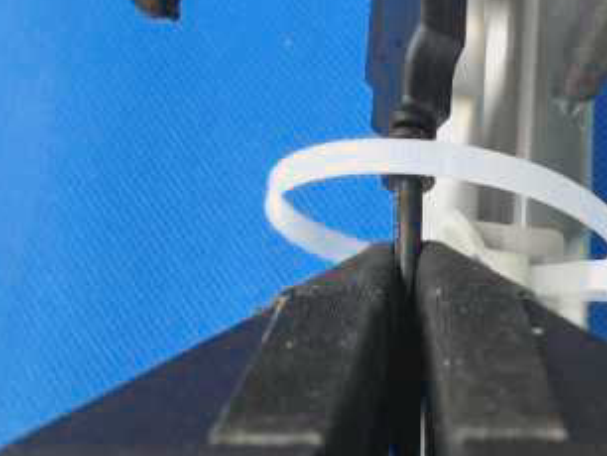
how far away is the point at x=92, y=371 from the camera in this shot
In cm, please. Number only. 24
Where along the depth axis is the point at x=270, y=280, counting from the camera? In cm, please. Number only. 24
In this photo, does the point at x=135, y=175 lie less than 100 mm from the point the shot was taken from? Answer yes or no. no
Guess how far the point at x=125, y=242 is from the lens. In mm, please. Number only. 245
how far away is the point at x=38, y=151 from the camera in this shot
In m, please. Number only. 0.25
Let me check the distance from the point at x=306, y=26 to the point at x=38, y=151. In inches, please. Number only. 2
